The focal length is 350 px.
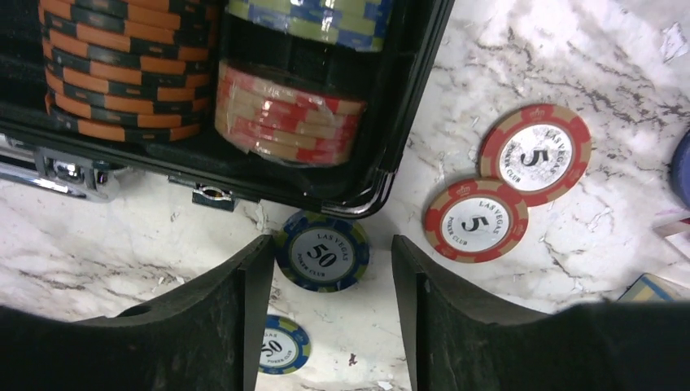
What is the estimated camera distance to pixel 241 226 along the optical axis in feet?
0.495

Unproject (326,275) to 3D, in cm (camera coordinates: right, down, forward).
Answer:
(-0.9, 3.4, 15.4)

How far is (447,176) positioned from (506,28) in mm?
54

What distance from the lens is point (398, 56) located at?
0.088 m

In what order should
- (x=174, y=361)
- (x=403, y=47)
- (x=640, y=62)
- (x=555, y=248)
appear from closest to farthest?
(x=174, y=361) < (x=403, y=47) < (x=640, y=62) < (x=555, y=248)

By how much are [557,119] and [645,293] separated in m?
0.090

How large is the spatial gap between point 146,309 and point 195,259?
0.288 ft

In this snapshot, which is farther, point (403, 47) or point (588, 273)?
point (588, 273)

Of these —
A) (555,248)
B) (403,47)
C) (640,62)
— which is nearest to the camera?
(403,47)

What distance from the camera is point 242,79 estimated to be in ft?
0.266

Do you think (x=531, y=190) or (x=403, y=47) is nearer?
(x=403, y=47)

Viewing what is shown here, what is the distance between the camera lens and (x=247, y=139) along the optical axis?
0.085 meters

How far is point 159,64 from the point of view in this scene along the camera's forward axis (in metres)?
0.083

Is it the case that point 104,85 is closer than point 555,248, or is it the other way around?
point 104,85

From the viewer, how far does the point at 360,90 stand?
9.0 centimetres

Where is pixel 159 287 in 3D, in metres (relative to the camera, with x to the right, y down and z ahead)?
(-0.090, 0.043, 0.168)

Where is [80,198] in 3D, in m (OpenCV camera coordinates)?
(-0.106, 0.000, 0.139)

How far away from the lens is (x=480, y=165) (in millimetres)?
133

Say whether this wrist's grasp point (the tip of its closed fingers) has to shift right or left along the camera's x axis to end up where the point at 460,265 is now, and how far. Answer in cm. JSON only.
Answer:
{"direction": "right", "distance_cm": 5.6}

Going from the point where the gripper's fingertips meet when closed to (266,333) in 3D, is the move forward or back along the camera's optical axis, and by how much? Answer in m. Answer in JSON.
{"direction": "forward", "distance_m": 0.025}

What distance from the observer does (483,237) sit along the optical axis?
144mm

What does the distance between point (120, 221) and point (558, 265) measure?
0.629 feet

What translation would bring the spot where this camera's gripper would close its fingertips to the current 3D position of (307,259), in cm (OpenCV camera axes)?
(-1.1, 0.8, 0.2)

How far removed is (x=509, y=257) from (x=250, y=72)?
0.424 feet

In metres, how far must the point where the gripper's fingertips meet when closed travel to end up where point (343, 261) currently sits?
0.010

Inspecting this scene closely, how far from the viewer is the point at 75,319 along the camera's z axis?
7.09 inches

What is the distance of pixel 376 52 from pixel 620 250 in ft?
0.452
